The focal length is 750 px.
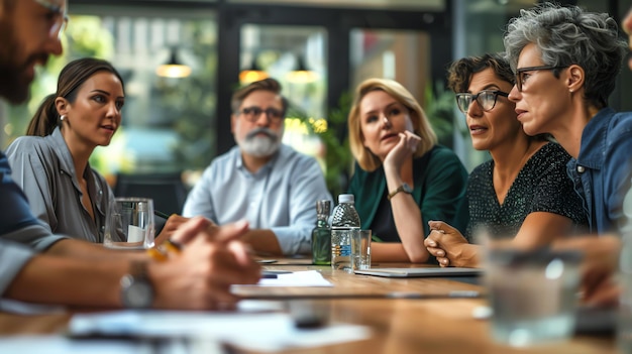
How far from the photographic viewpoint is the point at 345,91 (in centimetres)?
687

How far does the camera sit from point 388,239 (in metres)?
3.25

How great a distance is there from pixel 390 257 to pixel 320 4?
443 centimetres

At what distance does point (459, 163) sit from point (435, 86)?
147 inches

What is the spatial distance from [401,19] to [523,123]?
4.69m

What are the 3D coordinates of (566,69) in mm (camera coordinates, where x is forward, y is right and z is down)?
(2279, 762, -328)

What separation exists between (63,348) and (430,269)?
4.27 feet

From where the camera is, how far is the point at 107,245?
6.52 feet

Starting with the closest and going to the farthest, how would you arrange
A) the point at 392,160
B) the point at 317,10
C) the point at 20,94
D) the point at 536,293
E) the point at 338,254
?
the point at 536,293 → the point at 20,94 → the point at 338,254 → the point at 392,160 → the point at 317,10

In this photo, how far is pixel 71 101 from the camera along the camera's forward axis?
110 inches

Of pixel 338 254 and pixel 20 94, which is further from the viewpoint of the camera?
pixel 338 254

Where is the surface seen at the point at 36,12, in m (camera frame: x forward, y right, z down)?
(1.52, -0.56, -0.33)

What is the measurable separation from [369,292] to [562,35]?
123cm

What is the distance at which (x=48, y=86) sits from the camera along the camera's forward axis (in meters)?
8.28

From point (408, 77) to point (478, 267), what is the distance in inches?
193

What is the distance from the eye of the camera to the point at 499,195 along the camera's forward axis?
2705 mm

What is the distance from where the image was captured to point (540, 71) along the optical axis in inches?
91.4

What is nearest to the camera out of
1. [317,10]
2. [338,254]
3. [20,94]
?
[20,94]

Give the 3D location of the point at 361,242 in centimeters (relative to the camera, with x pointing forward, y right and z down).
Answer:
(221, 14, 19)

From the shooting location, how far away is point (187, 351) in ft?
2.70

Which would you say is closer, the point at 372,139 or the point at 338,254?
the point at 338,254

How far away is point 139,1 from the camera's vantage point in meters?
6.66

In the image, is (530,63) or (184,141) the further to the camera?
(184,141)
